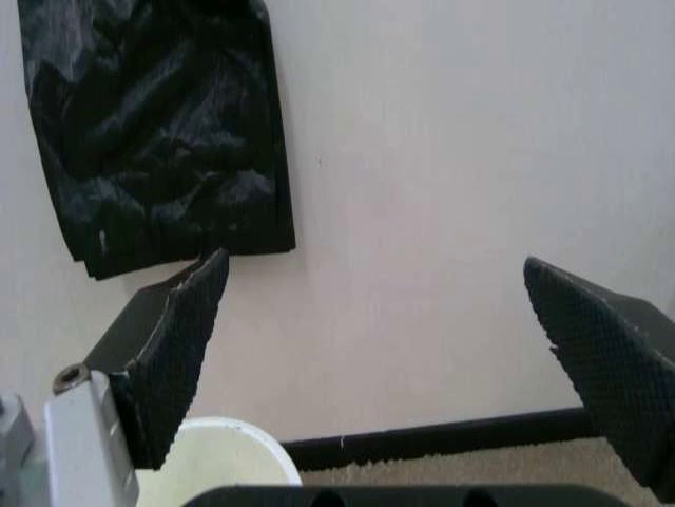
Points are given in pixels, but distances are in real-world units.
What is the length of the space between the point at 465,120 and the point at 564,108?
0.479 ft

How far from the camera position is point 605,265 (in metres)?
0.564

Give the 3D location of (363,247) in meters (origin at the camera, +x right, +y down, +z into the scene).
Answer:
(0.045, -0.009, 0.550)

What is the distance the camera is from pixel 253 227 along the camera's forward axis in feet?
1.633

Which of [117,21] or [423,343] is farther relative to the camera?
[423,343]

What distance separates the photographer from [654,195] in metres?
0.536

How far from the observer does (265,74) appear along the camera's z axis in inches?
17.36

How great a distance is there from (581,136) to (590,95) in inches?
1.72

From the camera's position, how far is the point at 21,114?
0.491 m

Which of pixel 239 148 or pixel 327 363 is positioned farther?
pixel 327 363

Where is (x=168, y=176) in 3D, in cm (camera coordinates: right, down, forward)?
(-23.0, -8.1, 47.4)

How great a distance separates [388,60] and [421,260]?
23.2cm

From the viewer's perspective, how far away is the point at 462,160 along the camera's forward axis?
0.518 metres

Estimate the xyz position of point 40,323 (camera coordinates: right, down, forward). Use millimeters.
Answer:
(-493, 86, 571)

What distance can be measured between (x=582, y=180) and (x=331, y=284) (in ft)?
1.339

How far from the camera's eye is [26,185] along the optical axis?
0.516 metres

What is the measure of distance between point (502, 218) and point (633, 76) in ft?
0.744

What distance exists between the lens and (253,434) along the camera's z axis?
362mm

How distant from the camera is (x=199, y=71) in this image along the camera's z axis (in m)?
0.441

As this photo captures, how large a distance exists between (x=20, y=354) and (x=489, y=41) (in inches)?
33.00
